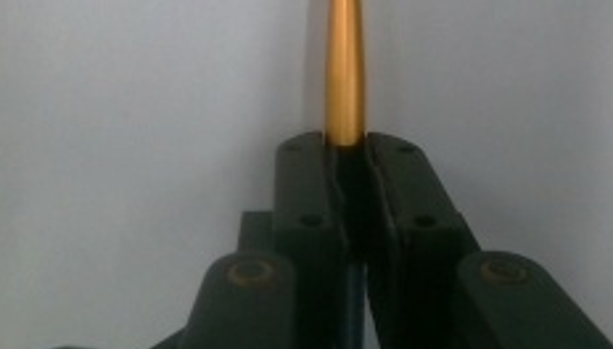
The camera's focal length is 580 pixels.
What's the depth of the spot at (199, 22) in this frame?
0.102 m.
Checking: how far is the spot at (299, 257) from my camera right now?
0.074 m.
quick q: the spot at (347, 162) farther from cam than the spot at (574, 199)? (Y/N)
N.
